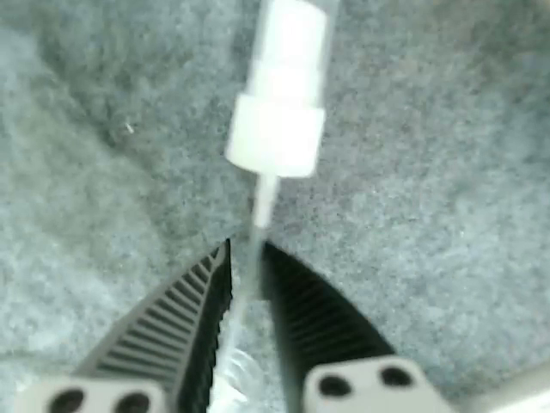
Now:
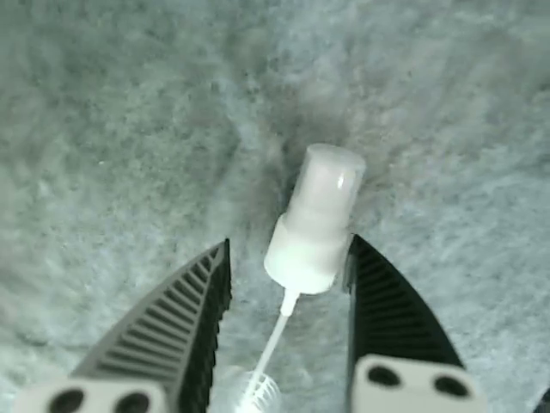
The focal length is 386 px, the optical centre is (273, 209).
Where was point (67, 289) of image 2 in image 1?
out of view
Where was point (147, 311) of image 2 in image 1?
on the gripper
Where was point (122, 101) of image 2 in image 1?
out of view
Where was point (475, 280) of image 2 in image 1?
[368, 148]
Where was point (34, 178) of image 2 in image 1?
out of view
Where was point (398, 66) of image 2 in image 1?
out of view
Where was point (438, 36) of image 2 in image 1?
out of view
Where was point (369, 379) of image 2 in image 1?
on the gripper
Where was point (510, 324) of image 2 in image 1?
[454, 191]
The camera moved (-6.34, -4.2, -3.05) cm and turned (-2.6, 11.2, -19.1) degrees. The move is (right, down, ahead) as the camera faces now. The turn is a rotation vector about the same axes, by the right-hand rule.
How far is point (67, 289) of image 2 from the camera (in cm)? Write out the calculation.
Same point in image 1: out of view, so can't triangulate
Depth by eye ≈ 14.1 cm
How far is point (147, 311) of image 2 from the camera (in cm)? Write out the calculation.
Same point in image 1: it moves with the camera, so can't triangulate
Depth by eye ≈ 9.5 cm
